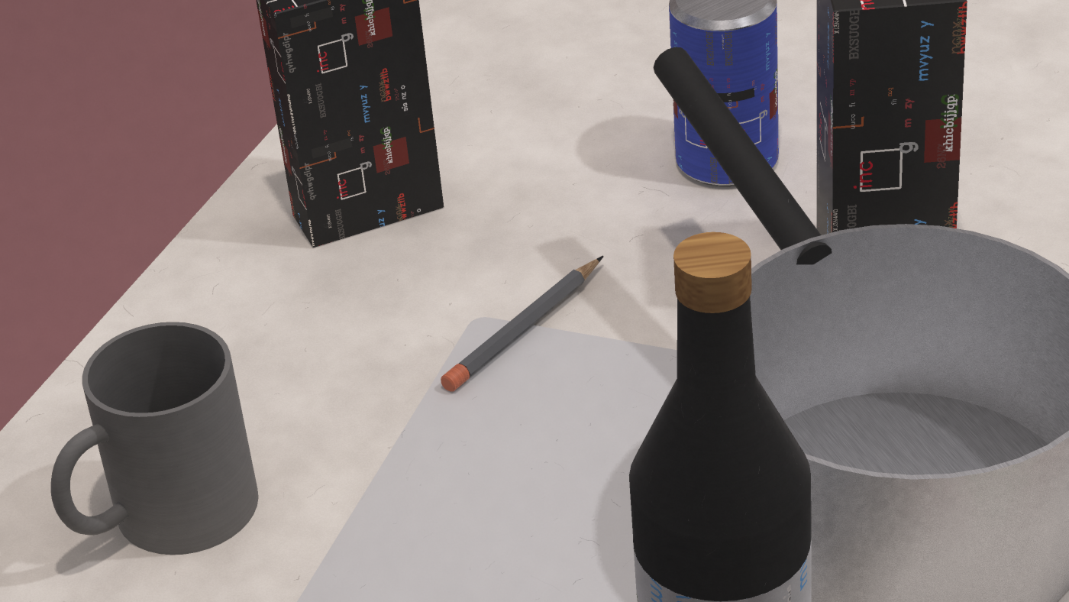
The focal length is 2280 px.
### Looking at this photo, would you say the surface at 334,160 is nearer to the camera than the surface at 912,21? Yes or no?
no

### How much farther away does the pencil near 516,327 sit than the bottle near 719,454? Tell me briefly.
Roughly 0.41 m farther from the camera.

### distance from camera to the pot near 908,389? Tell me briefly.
Looks like 1.26 m.

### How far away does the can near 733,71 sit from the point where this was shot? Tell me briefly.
1.39 m.

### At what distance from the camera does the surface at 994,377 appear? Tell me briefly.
About 1.23 m.

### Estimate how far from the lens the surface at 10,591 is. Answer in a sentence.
It's about 1.20 m away.

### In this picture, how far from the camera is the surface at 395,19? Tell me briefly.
Depth: 1.36 m.

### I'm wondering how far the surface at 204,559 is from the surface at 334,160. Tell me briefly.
Around 0.30 m.

